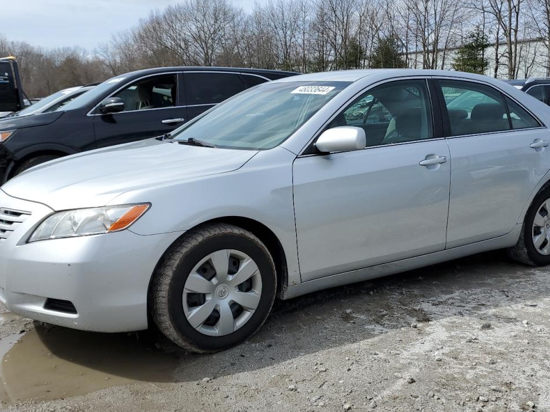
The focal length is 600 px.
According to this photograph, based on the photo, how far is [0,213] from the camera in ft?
11.6

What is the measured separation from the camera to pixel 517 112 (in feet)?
15.8

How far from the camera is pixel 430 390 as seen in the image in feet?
9.85

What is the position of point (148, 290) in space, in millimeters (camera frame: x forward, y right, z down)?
(3236, -676, 455)

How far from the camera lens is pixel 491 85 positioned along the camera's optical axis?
190 inches

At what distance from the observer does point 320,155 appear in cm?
374

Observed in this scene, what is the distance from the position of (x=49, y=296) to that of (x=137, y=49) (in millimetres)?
63604

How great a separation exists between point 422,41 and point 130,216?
43.5 meters

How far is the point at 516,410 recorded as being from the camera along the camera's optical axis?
281 cm

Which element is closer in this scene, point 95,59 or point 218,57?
point 218,57

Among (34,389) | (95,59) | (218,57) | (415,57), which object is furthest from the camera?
(95,59)

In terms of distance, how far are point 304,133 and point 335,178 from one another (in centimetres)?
34

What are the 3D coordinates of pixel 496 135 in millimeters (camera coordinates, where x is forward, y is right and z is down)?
(4597, 1700, -540)

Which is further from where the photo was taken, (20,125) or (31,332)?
(20,125)

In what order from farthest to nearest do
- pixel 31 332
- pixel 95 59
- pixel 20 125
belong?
pixel 95 59 > pixel 20 125 > pixel 31 332

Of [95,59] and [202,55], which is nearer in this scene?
[202,55]

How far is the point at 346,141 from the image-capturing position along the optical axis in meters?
3.60

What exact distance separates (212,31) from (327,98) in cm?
5404

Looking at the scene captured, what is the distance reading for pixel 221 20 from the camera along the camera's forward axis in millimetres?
54899

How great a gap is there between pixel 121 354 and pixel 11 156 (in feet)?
13.9

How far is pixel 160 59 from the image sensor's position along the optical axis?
193 feet

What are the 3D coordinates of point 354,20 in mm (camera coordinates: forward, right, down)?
(43742, 5766, -13381)

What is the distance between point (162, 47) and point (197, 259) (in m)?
58.7
